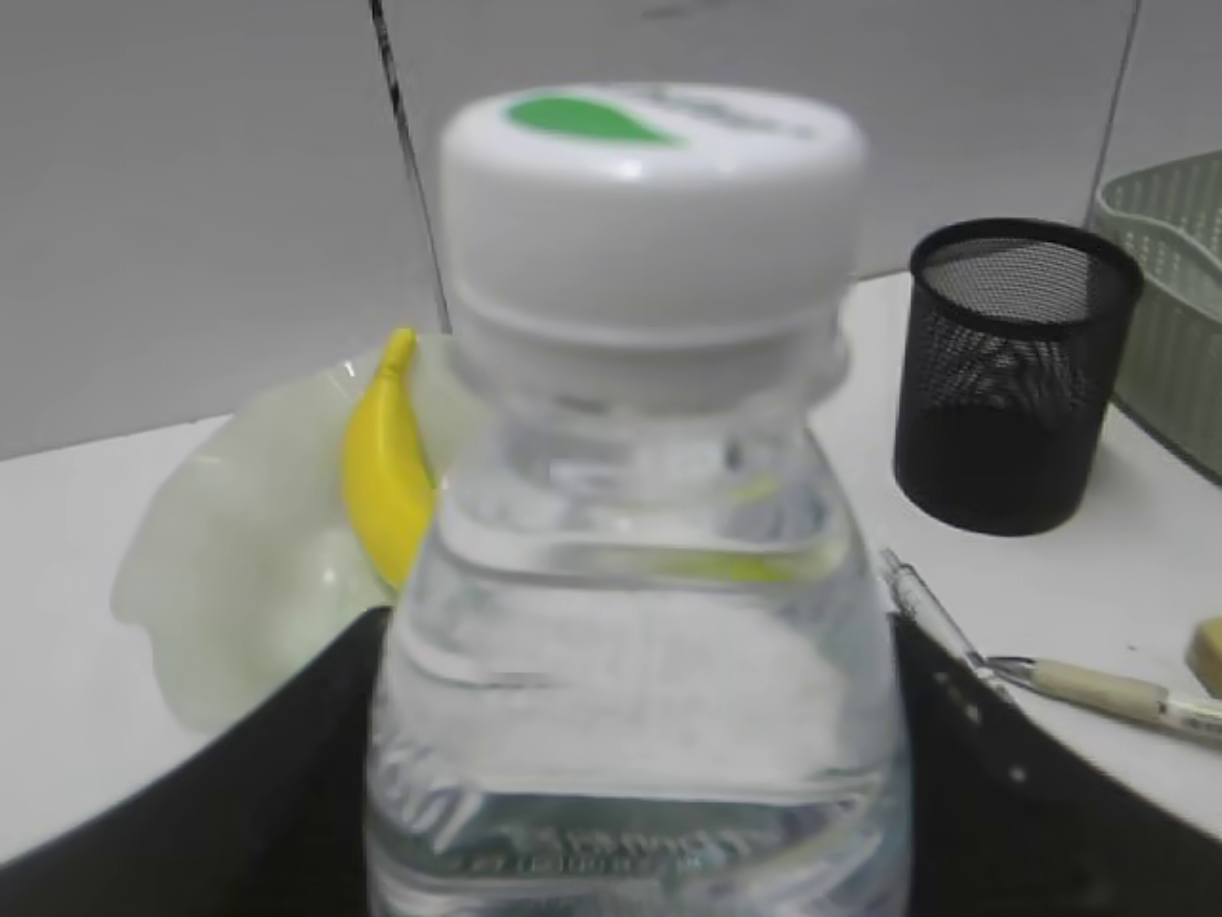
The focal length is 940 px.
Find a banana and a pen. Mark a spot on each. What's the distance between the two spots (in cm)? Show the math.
Banana: pixel (388, 478), depth ≈ 37.7 cm
Pen: pixel (1131, 698), depth ≈ 30.4 cm
Gap in the image plane ≈ 26.4 cm
Depth gap = 37.7 - 30.4 = 7.3 cm
Distance = √(gap in the image plane² + depth gap²) = √(26.4² + 7.3²) = 27.4 cm
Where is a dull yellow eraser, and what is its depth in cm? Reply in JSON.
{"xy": [1207, 640], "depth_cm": 31.1}
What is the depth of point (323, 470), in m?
0.405
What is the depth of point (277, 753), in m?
0.083
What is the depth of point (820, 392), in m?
0.455
